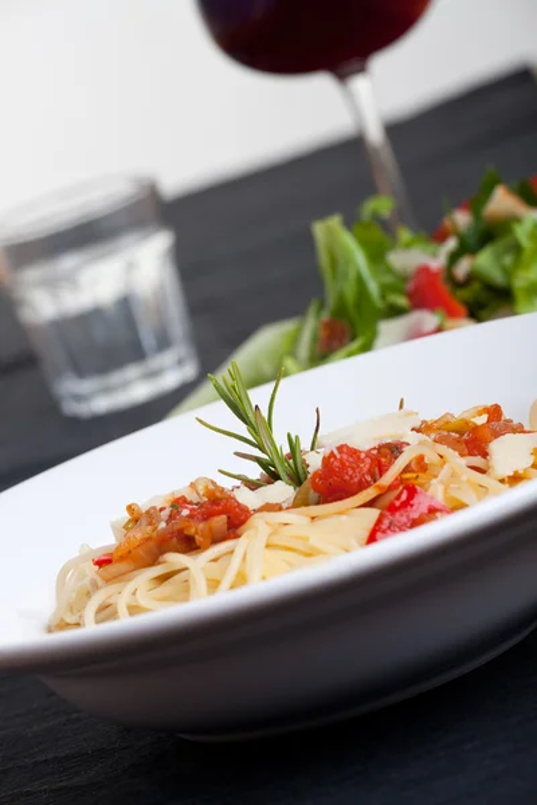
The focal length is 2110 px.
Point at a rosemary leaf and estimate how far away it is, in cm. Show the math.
Position in the image: (271, 446)
Opposite edges: (255, 407), (286, 482)
Size in pixels = √((286 - 255)² + (482 - 407)²) = 81 px
Physical size ≈ 2.8 cm
Depth = focal length · physical size / size in pixels = 2110 · 2.8 / 81 = 72.9 cm
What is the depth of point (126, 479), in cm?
81.4
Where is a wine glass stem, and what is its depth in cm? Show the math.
Position in the image: (377, 144)
Opposite edges: (352, 74), (412, 228)
Size in pixels = √((412 - 352)² + (228 - 74)²) = 165 px
Physical size ≈ 10.2 cm
Depth = focal length · physical size / size in pixels = 2110 · 10.2 / 165 = 130.4 cm
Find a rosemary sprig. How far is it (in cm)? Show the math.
Position in the image: (261, 434)
Opposite edges: (211, 374), (297, 487)
Size in pixels = √((297 - 211)² + (487 - 374)²) = 142 px
Physical size ≈ 5.0 cm
Depth = focal length · physical size / size in pixels = 2110 · 5.0 / 142 = 74.3 cm
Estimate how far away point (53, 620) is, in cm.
73.6
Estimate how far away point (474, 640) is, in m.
0.650
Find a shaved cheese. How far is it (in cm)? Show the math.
Position in the image: (375, 431)
Opposite edges: (320, 443), (420, 420)
Size in pixels = √((420 - 320)² + (443 - 420)²) = 103 px
Physical size ≈ 3.7 cm
Depth = focal length · physical size / size in pixels = 2110 · 3.7 / 103 = 75.8 cm
